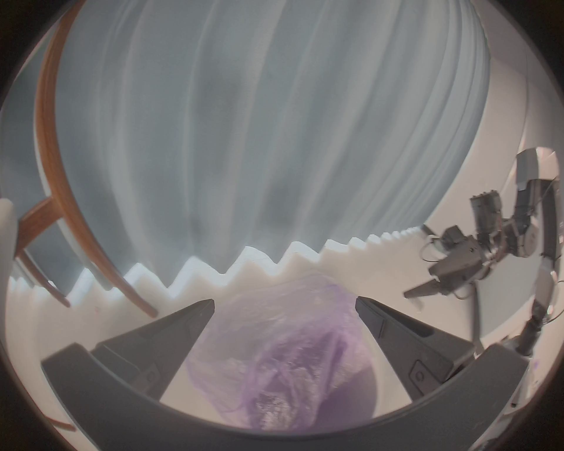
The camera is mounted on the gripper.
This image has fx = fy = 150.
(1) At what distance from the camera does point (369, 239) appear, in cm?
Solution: 93.8cm
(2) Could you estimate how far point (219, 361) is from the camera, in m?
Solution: 0.289m
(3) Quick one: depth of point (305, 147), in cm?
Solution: 33.5cm
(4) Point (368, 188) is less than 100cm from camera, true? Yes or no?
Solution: Yes
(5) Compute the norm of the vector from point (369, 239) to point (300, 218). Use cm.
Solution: 74.7cm
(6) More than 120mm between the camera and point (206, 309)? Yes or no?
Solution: No
